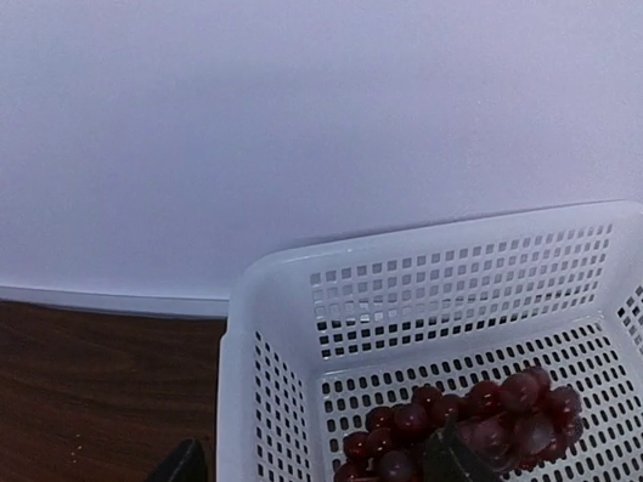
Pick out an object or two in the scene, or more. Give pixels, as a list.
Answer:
- white mesh basket (461, 287)

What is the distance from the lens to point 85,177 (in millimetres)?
297

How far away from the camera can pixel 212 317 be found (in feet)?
1.209

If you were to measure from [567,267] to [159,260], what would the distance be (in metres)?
0.350

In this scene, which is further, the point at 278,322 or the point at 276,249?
the point at 276,249

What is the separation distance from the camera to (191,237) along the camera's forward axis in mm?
332

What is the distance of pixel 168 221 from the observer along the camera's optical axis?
32.3cm

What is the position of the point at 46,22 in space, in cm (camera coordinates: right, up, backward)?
(-18.7, 14.9, -21.0)

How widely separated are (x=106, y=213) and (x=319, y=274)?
19.4 cm

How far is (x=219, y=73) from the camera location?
239 mm

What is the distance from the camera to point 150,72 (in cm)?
23.9

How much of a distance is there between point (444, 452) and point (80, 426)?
328 mm

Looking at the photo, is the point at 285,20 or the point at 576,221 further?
the point at 576,221

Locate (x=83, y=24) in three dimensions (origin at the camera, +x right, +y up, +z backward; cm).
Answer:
(-15.6, 14.2, -21.4)

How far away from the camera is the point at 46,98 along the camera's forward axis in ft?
0.819

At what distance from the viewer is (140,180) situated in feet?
0.976

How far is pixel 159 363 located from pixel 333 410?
0.520 feet

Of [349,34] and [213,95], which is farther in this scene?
[213,95]
